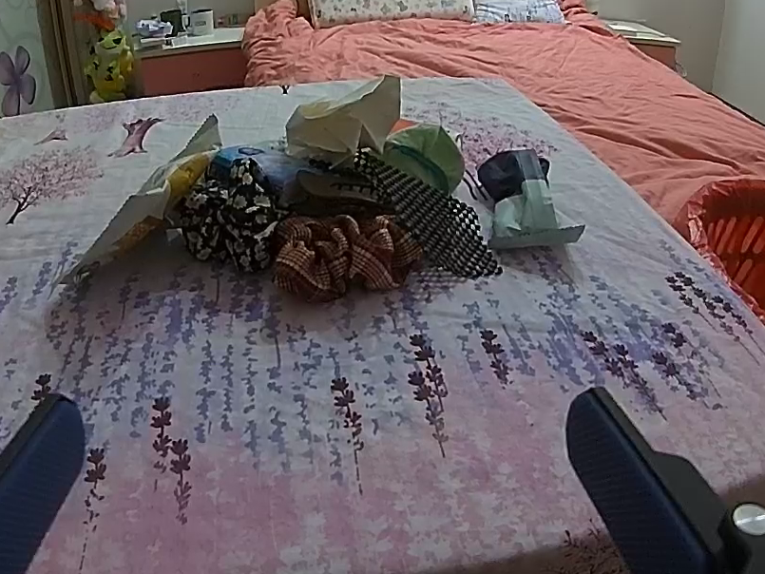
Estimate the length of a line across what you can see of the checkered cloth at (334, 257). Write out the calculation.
Actual span ~ 8.5 cm
Opposite edges: (275, 260), (421, 255)
Apparent span = sqrt((421 - 275)**2 + (260 - 255)**2) = 146 px
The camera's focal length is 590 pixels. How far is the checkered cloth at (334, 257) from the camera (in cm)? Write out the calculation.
Distance = focal length * actual span / apparent span = 590 * 8.5 / 146 = 34.3 cm
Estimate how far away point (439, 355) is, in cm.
29.4
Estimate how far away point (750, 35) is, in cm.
244.4
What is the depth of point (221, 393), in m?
0.273
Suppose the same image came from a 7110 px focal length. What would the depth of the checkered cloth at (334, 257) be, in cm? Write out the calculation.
Distance = focal length * actual span / apparent span = 7110 * 8.5 / 146 = 413.9 cm
